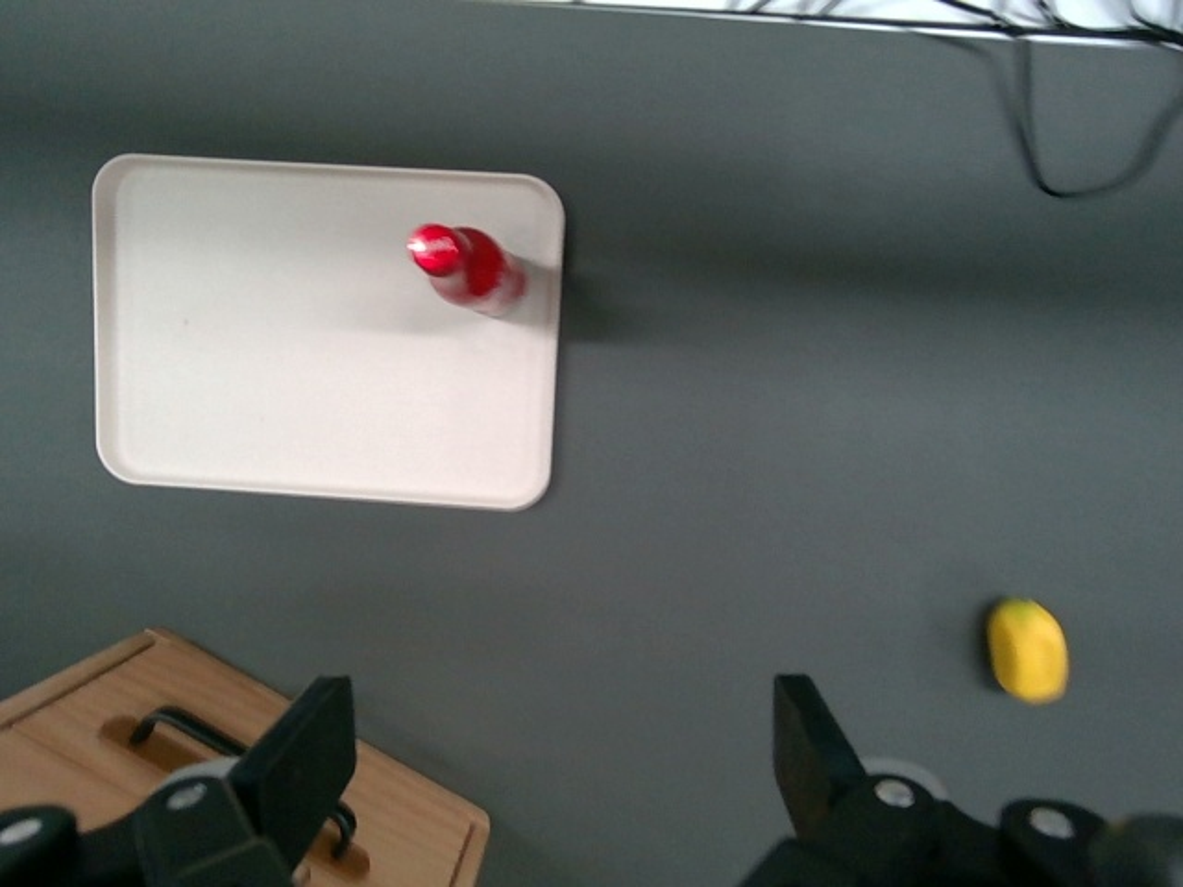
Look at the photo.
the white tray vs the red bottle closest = red bottle
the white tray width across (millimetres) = 265
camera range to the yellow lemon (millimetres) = 550
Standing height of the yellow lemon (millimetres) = 44
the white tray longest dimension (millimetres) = 379
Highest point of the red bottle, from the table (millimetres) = 186
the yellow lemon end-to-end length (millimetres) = 80
